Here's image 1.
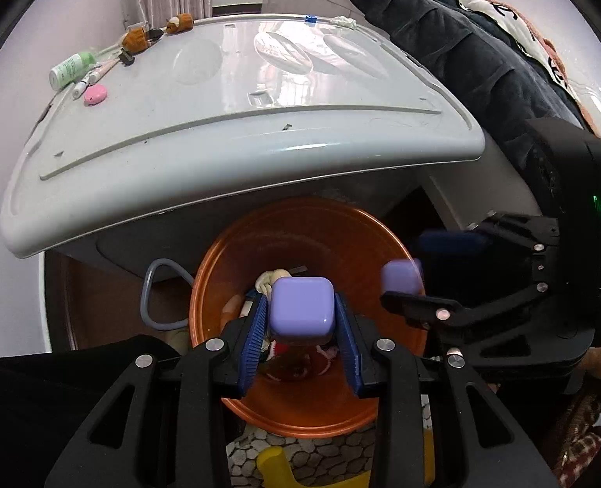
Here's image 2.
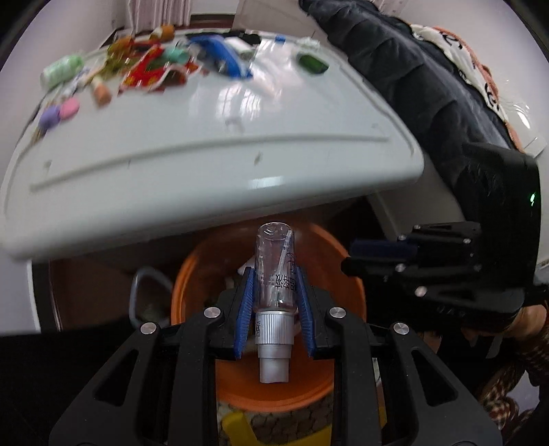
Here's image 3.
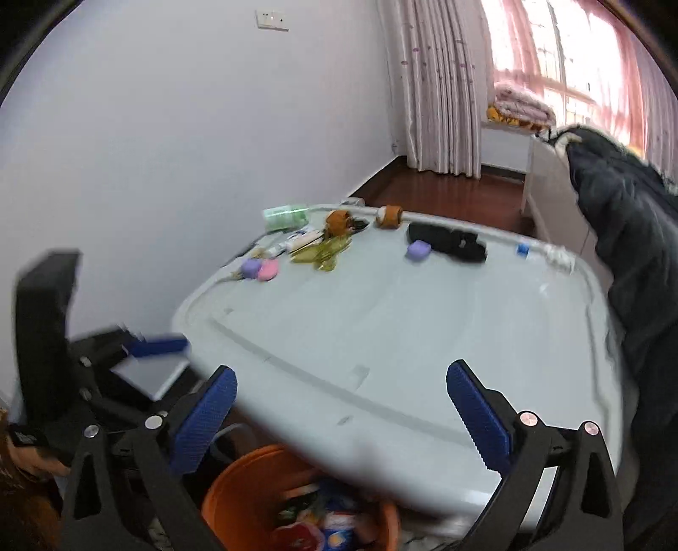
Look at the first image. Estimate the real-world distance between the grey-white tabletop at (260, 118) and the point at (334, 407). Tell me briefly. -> About 307 millimetres.
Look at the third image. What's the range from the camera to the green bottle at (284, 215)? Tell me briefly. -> 497 millimetres from the camera.
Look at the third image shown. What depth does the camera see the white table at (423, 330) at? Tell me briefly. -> Roughly 295 millimetres from the viewpoint.
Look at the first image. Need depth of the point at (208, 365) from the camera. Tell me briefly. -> 65 millimetres, roughly.
